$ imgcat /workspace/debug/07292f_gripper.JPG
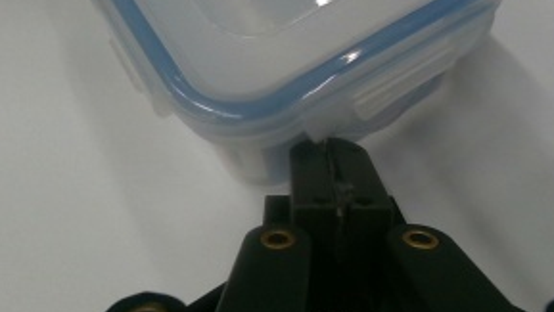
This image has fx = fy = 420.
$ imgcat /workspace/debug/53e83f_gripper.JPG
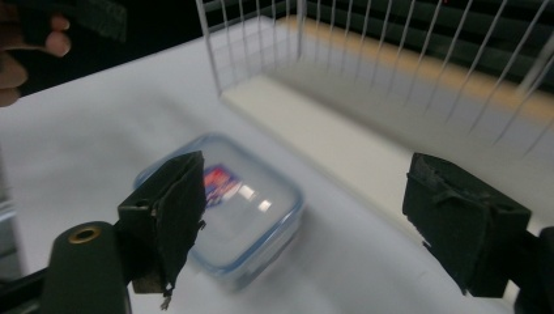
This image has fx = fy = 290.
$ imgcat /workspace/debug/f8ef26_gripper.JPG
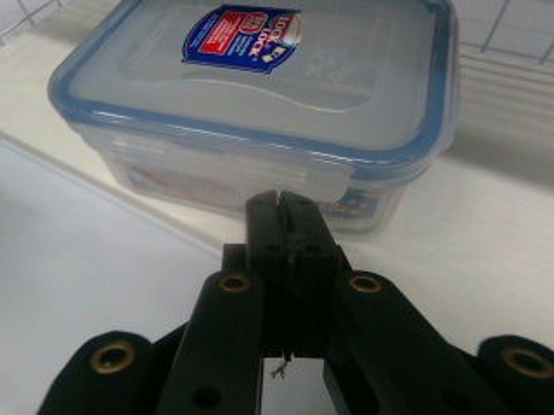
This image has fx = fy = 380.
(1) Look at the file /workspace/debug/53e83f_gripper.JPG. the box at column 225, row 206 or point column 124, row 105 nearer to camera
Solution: the box at column 225, row 206
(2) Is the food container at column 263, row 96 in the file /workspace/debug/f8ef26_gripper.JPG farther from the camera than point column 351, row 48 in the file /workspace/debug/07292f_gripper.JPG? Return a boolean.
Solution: true
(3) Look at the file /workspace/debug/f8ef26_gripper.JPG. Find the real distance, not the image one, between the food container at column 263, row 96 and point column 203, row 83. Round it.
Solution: ~2 cm
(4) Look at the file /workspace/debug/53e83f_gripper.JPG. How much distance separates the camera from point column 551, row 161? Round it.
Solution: ~26 cm
